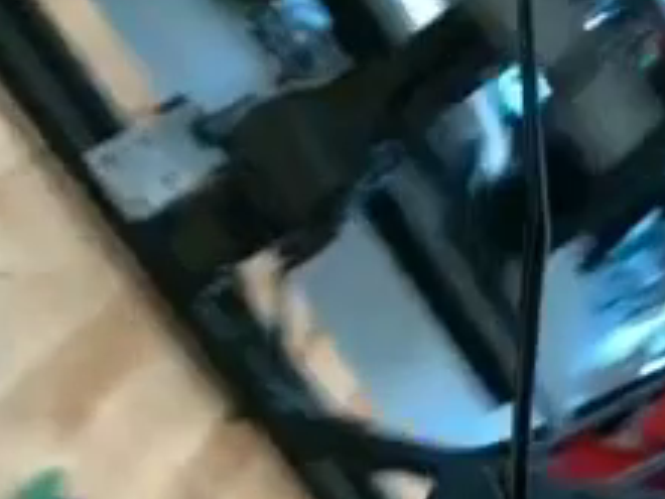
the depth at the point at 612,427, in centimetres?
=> about 264.6 centimetres
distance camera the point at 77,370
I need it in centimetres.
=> about 53.3 centimetres
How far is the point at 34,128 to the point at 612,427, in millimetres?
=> about 2314 millimetres
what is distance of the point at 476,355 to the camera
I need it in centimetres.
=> about 98.5 centimetres
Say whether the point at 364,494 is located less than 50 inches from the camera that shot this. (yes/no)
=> yes
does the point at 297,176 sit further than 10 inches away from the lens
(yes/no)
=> yes
